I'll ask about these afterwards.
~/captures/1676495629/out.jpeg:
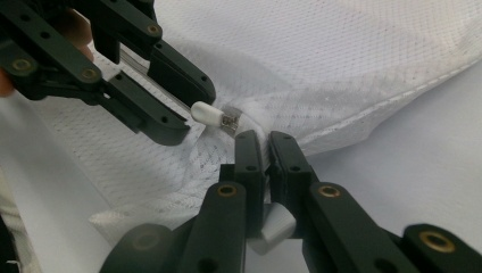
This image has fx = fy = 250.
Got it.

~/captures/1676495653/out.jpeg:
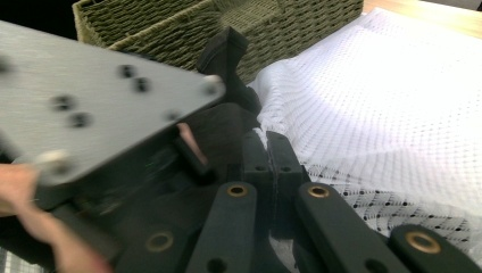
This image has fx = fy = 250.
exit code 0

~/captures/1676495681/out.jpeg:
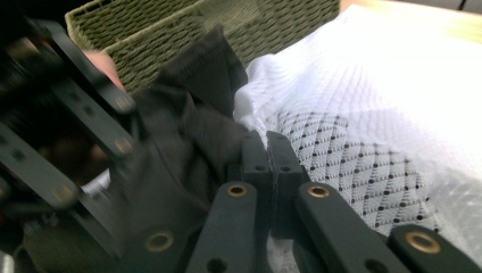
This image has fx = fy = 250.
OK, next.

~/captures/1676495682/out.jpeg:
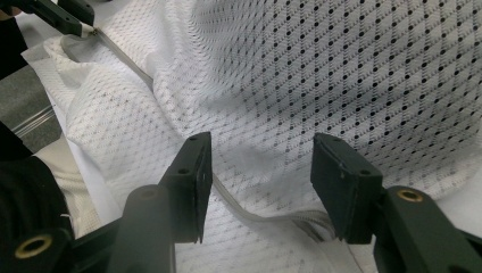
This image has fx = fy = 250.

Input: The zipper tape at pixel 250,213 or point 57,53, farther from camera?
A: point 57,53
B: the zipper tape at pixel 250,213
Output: A
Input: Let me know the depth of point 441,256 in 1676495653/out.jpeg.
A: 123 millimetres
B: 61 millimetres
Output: B
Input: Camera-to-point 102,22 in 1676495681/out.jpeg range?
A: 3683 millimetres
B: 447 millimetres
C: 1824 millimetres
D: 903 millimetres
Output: B
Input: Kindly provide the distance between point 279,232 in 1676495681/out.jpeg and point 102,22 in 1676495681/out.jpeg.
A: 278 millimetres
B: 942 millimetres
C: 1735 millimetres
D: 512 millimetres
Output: D
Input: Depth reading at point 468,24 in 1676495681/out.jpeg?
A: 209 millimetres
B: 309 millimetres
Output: B
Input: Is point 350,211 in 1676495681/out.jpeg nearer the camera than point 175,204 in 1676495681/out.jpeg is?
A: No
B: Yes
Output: B
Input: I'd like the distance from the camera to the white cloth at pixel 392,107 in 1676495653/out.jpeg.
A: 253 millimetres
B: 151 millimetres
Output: A
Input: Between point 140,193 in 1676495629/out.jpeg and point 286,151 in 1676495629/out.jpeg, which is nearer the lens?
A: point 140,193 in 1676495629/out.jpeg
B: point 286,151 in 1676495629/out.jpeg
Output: B
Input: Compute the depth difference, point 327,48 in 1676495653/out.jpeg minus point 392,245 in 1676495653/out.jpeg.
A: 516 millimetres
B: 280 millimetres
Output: B
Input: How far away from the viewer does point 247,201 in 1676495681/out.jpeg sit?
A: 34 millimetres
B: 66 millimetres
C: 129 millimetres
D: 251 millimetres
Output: B
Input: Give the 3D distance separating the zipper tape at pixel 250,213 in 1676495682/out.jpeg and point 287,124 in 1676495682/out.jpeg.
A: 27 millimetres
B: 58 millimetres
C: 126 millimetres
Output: B
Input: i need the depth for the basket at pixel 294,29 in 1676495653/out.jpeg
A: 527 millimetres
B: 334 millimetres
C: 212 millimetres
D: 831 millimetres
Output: B
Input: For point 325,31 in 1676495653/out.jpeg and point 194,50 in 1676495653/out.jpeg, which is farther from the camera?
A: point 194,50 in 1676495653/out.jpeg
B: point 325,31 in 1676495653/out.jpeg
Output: B
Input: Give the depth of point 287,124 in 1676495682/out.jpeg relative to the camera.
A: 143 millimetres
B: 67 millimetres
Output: A
